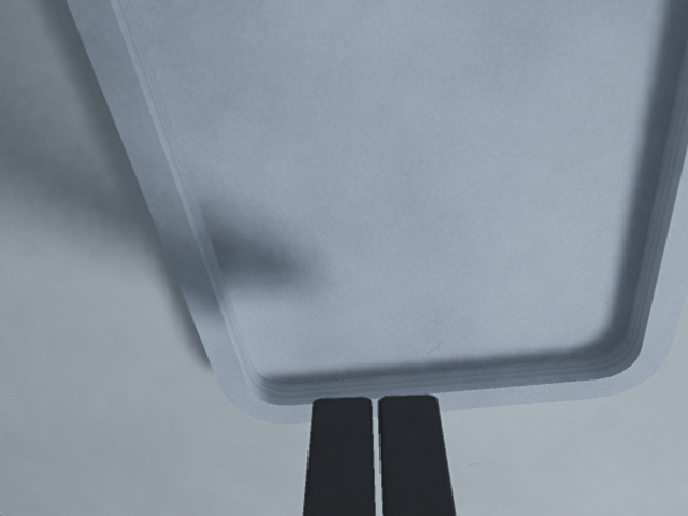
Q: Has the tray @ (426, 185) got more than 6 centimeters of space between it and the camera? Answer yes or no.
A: yes
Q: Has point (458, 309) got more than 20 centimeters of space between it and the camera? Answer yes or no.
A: no
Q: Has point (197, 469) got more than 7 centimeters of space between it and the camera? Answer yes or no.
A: yes
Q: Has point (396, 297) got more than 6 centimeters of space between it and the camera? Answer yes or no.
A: yes
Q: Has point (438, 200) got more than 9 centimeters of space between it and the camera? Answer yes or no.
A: yes
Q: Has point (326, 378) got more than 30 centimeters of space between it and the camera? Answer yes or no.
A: no
